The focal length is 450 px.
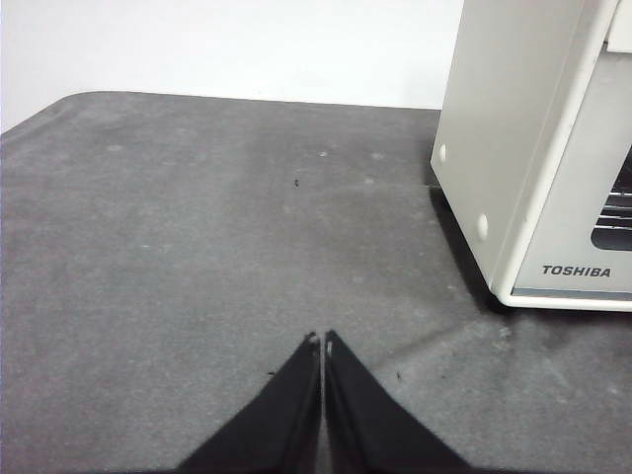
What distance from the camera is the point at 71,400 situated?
0.776ft

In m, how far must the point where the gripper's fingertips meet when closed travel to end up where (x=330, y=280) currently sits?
0.208

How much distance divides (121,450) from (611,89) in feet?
0.932

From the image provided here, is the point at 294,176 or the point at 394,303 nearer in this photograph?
the point at 394,303

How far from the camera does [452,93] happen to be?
394 mm

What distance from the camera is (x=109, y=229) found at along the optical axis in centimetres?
37.2

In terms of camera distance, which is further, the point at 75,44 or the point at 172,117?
the point at 75,44

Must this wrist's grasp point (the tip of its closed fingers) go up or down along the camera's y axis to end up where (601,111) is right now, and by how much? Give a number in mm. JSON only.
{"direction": "up", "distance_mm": 89}

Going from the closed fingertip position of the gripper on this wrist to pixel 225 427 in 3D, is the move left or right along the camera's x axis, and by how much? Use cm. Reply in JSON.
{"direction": "left", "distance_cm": 1.8}

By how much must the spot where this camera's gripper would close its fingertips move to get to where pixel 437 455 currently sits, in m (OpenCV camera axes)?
(0.016, 0.003, -0.055)

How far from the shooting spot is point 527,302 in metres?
0.279

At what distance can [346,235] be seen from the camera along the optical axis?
38.4cm

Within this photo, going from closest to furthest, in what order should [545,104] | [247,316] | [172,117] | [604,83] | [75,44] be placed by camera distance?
[604,83], [545,104], [247,316], [172,117], [75,44]

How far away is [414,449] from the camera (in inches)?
2.74

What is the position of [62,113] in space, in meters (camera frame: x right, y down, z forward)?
(-0.348, -0.166, 0.602)

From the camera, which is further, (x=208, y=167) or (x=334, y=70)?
(x=334, y=70)

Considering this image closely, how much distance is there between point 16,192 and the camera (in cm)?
41.8

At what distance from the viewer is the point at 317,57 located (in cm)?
66.8

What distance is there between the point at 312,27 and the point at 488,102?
1.367 feet

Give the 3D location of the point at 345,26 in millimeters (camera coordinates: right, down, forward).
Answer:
(31, -303, 644)

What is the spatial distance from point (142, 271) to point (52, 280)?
0.194ft

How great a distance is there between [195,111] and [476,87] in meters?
0.427

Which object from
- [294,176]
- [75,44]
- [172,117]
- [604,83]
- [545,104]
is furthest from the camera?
[75,44]

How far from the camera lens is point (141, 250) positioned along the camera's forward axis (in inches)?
13.80

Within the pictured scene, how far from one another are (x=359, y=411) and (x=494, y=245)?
232 mm

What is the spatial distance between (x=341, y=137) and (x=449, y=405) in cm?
40.1

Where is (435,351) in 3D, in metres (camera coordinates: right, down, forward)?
(0.070, 0.070, 0.278)
